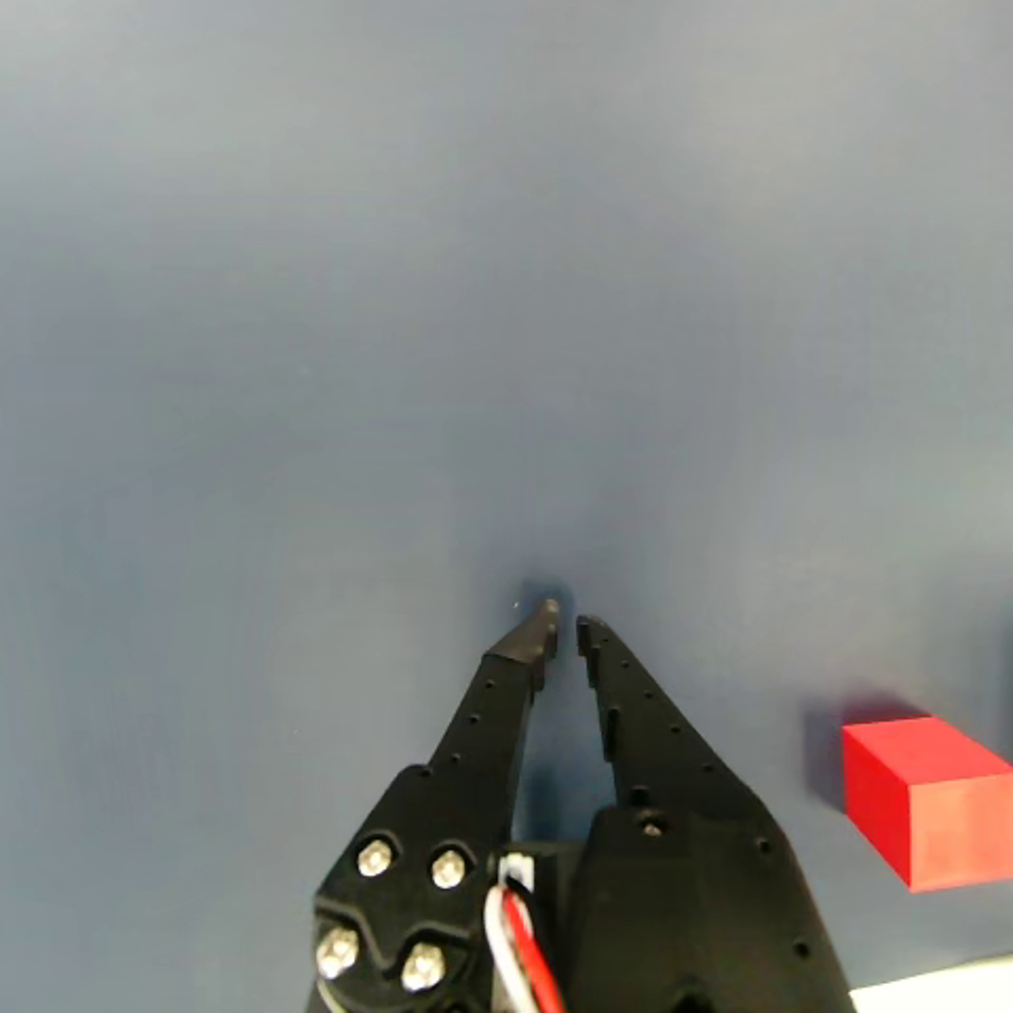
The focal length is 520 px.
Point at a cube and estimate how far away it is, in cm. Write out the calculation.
Location: (931, 798)
Opposite edges: (929, 715), (934, 888)
Apparent size = √((934 − 929)² + (888 − 715)²) = 173 px
True size ≈ 4.5 cm
Depth = focal length × true size / apparent size = 520 × 4.5 / 173 = 13.5 cm
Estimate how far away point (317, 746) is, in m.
0.160
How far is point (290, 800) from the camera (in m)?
0.161
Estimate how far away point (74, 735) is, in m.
0.160
